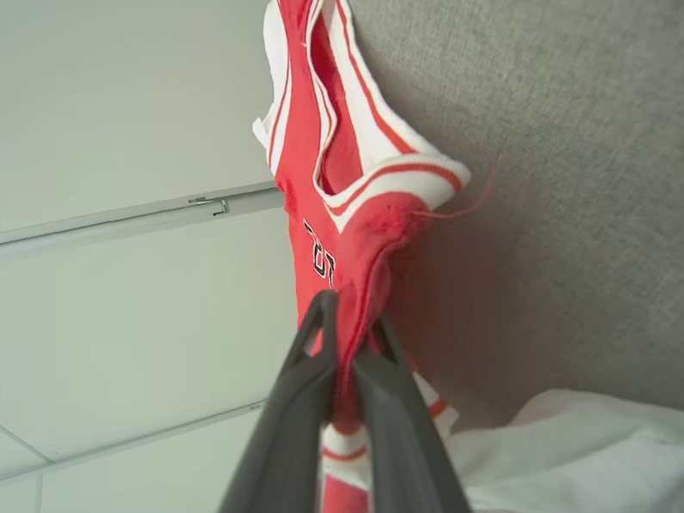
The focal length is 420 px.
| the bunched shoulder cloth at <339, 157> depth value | 0.199 meters |
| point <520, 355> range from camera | 0.160 meters |
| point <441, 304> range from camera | 0.190 meters |
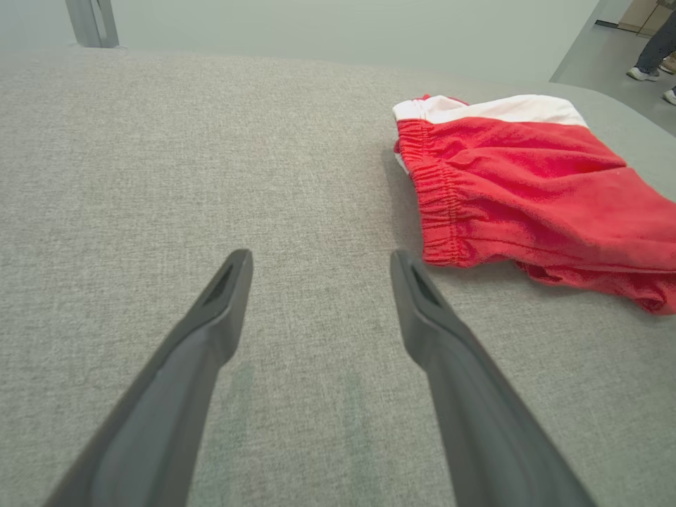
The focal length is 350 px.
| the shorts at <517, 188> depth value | 0.183 meters |
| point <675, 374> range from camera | 0.201 meters |
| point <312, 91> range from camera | 0.289 meters |
